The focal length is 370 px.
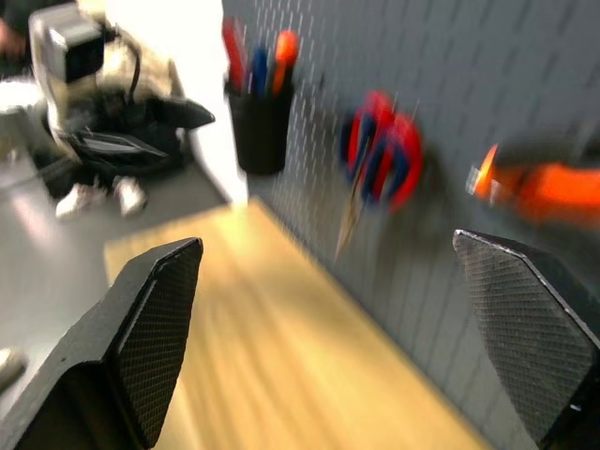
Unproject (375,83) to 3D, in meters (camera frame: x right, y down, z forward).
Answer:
(0.069, -0.123, 0.322)

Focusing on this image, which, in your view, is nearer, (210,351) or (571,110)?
(571,110)

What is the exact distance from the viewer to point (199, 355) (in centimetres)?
42.0

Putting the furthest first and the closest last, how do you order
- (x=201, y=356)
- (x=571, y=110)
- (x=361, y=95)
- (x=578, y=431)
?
1. (x=201, y=356)
2. (x=361, y=95)
3. (x=571, y=110)
4. (x=578, y=431)

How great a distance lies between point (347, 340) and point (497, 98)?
0.297 metres

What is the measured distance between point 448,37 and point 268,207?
0.475 metres

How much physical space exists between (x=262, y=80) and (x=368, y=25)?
12.5cm

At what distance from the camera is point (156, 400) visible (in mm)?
71

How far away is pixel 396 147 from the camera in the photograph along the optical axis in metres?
0.283

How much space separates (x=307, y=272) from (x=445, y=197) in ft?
0.910

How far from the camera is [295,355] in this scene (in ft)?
1.354

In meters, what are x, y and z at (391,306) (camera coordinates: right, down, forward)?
(0.104, 0.090, 0.408)

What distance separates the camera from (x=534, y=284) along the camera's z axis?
7.0 centimetres

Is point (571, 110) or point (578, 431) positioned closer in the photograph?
point (578, 431)

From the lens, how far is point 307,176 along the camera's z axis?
1.652 feet

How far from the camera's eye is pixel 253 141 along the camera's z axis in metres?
0.421

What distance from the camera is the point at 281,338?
43.3 centimetres

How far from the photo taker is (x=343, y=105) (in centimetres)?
37.5

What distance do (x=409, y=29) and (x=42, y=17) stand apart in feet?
0.869

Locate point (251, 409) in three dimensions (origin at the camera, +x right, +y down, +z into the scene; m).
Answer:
(-0.044, 0.181, 0.363)

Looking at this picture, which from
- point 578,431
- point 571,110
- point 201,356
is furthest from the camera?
point 201,356

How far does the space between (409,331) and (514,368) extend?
13.01 inches
